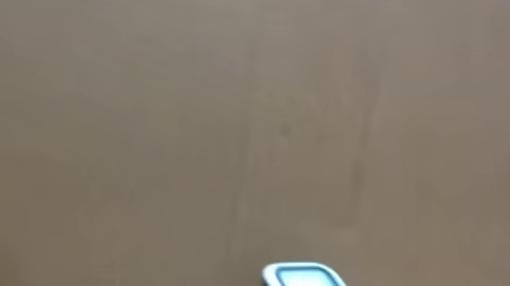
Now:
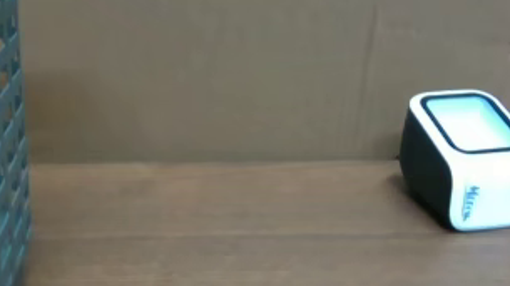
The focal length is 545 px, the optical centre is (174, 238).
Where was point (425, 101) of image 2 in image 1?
[278, 271]
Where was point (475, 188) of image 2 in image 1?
out of view
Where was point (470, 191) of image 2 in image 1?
out of view
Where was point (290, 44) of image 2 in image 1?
[165, 212]
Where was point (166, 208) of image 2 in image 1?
out of view
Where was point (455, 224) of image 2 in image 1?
out of view
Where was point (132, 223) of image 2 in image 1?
out of view
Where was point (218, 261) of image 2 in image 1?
out of view
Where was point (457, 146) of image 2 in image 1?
out of view
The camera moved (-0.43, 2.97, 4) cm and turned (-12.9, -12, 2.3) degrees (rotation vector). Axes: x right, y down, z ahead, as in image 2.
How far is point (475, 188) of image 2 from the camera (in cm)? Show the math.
In image 1: out of view, so can't triangulate
Depth by eye: about 44.9 cm
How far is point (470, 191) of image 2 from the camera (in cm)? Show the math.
In image 1: out of view, so can't triangulate
Depth by eye: about 45.1 cm
